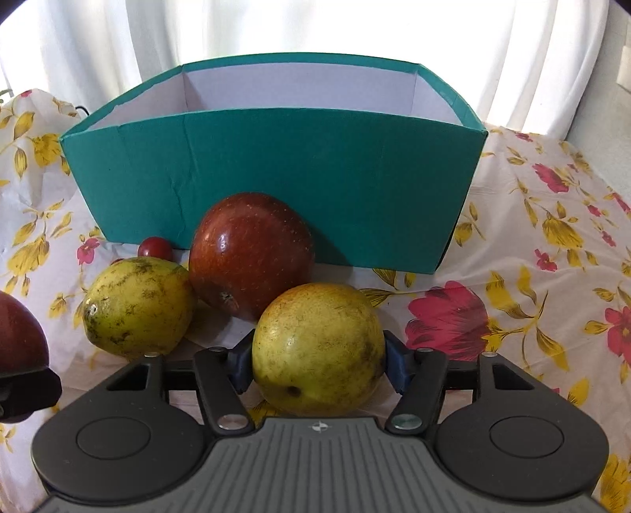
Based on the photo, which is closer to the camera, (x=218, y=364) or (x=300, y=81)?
(x=218, y=364)

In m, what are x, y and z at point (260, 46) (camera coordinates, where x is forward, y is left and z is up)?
(0.345, 0.089, 0.328)

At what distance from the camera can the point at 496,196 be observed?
0.274 m

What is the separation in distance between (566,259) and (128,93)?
1.514ft

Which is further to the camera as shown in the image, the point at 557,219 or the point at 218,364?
the point at 557,219

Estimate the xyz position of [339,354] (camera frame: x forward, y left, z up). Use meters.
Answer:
(0.097, -0.007, -0.030)

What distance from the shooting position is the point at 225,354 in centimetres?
9.6

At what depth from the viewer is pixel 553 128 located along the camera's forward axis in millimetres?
426

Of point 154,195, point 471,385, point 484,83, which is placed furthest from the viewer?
point 484,83

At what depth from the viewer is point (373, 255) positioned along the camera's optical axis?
0.644 ft

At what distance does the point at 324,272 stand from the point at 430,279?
7.6 centimetres

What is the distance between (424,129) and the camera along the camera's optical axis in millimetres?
126

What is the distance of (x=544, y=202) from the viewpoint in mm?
280

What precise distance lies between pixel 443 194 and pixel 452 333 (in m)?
0.087

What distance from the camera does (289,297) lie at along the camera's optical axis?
0.111m

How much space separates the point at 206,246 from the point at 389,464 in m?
0.130

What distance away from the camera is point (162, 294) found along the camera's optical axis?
0.136 metres
